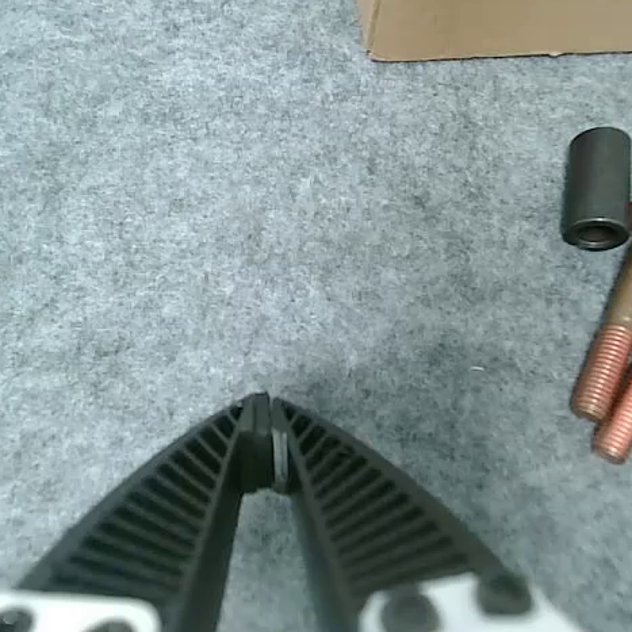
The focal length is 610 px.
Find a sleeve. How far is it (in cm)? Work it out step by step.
Position in the image: (597, 188)
Endpoints: (594, 251), (598, 128)
Size in the image = √((598 − 594)² + (251 − 128)²) = 123 px
Physical size ≈ 3.8 cm
Distance from the camera = focal length × physical size / size in the image = 610 × 3.8 / 123 = 18.8 cm
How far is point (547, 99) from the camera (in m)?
0.211
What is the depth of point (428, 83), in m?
0.211
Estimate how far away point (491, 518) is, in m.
0.160
